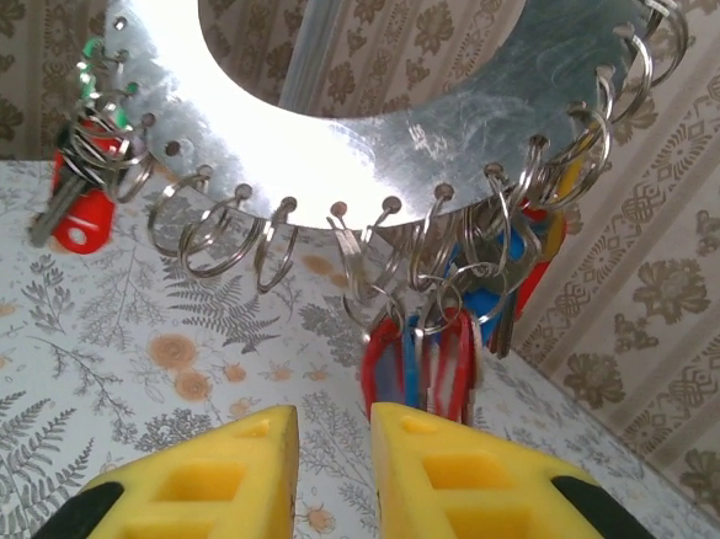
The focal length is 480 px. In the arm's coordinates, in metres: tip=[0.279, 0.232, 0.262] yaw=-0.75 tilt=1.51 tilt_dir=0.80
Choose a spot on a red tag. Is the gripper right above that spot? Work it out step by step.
Red tag: pixel (84, 230)
Spot straight below the gripper: below the image
Gap right in the image ≈ -0.079 m
Gap up in the image ≈ 0.080 m
Image right, in the arm's axes = (cos(yaw), sin(yaw)) = (cos(-0.75), sin(-0.75)) = (0.732, -0.682)
Image up, in the arm's axes = (-sin(yaw), cos(yaw)) = (0.682, 0.732)
Move = gap right · image right + gap up · image up = -0.079 · (0.732, -0.682) + 0.080 · (0.682, 0.732) = (-0.003, 0.112) m
Goal = tip + move = (0.279, 0.232) + (-0.003, 0.112) = (0.276, 0.344) m
Length of the move = √((-0.003)² + 0.112²) = 0.112 m
Lined up (within 0.02 m)? 0.112 ≥ 0.02, so no
